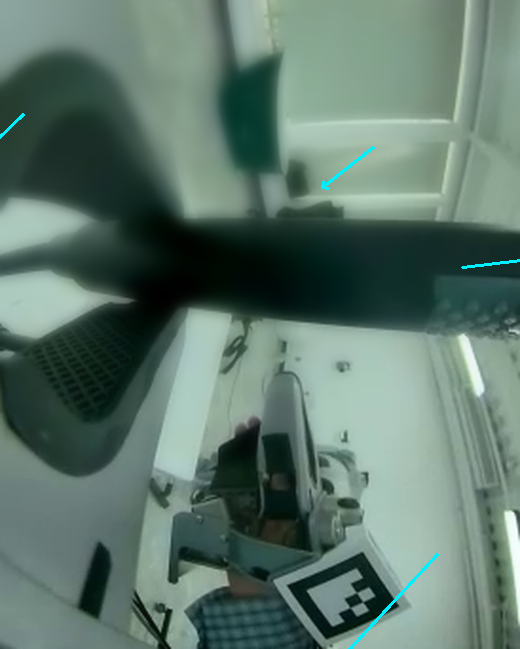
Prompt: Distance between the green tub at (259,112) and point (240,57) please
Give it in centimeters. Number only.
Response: 91

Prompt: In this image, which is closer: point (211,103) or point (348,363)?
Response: point (211,103)

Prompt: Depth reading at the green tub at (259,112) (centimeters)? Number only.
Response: 226

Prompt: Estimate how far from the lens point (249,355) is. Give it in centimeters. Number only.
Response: 380

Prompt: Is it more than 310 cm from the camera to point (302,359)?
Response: yep

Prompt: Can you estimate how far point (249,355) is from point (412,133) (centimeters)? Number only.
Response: 351

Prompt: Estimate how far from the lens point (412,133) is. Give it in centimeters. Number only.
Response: 262

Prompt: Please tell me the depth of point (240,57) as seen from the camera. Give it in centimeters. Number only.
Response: 232

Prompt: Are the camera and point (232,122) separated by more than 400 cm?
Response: nope

